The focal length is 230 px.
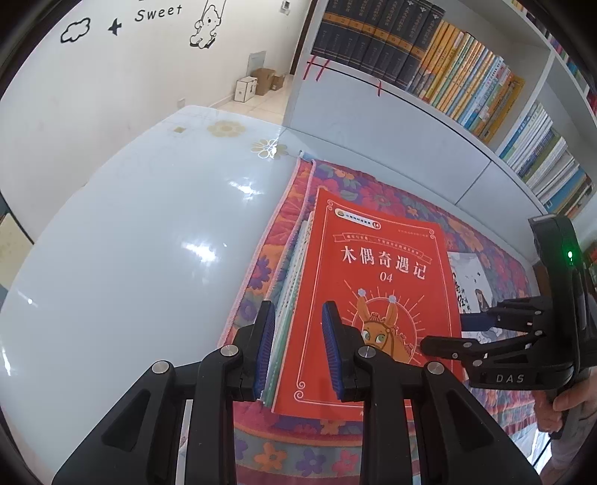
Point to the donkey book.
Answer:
(373,291)

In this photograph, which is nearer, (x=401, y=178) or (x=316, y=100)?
(x=316, y=100)

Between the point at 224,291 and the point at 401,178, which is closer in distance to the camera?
the point at 224,291

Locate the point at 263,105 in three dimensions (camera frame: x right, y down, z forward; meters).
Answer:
(-0.365, -1.579, 2.152)

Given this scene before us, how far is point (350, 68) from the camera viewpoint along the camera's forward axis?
34.3 cm

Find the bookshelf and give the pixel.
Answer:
(466, 85)

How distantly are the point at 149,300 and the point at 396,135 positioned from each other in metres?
0.54

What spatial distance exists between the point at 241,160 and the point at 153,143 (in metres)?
0.20

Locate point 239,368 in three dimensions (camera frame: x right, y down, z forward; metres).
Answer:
(-0.020, 0.042, 0.072)

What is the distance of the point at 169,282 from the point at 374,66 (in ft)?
1.70

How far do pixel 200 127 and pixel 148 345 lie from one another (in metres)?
0.44

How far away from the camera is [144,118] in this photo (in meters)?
1.09

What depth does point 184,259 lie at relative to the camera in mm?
246

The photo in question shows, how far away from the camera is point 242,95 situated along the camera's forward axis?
205.9 centimetres

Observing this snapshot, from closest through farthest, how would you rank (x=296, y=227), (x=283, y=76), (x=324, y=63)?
(x=296, y=227), (x=324, y=63), (x=283, y=76)

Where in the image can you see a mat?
(336,455)

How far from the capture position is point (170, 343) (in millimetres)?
189

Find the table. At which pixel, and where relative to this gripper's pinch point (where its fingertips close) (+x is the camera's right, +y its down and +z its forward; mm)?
(131, 261), offset (-198, -20, 93)

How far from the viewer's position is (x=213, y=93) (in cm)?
169.9

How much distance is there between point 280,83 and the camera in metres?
2.55

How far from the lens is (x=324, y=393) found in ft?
0.40
